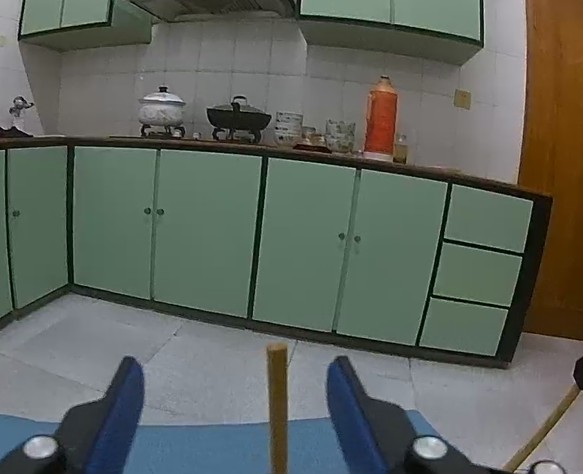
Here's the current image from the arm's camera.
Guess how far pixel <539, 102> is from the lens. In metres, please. The camera is 1.916 m from pixel <539, 102>.
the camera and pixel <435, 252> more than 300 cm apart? no
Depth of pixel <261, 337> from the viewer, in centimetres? Estimated at 175.7 cm.
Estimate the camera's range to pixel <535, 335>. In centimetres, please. 211.5 cm, roughly.
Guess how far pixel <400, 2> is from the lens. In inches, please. Pixel <400, 2> sits about 60.3 in away.
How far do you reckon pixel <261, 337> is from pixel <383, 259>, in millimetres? That's roughly 600 mm.
